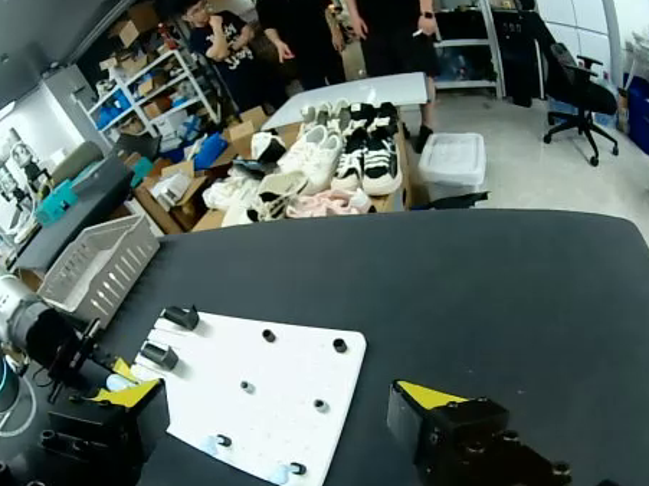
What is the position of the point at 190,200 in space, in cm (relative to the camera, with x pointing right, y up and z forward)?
(-82.6, 28.1, 175.7)

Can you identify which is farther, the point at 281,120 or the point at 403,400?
the point at 281,120

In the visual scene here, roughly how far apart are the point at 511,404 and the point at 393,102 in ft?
4.332

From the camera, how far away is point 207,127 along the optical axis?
3.325 metres

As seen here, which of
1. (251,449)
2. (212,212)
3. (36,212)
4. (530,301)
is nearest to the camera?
(251,449)

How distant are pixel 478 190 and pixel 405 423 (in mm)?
1382

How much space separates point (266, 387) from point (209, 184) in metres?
1.864

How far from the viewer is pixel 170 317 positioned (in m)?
0.347

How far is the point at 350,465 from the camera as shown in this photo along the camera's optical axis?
0.198m

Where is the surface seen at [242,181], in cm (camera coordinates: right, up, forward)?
(-29.5, 22.9, 107.1)

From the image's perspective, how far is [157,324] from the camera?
378 mm

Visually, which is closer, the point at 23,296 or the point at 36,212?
the point at 23,296

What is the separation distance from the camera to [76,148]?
2.720 meters

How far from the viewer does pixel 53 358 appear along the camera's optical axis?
0.235 metres

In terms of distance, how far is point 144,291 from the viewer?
1.528 feet

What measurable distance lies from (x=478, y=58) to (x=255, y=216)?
270.8 cm

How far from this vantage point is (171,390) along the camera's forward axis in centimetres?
28.9

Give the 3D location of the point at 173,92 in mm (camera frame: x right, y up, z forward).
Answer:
(-1877, 2042, 3278)

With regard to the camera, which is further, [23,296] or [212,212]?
[212,212]

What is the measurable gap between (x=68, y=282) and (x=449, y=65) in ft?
10.198

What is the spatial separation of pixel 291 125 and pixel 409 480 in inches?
58.29

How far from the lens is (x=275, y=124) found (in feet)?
4.872

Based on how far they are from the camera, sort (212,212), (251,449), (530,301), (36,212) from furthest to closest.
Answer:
1. (36,212)
2. (212,212)
3. (530,301)
4. (251,449)
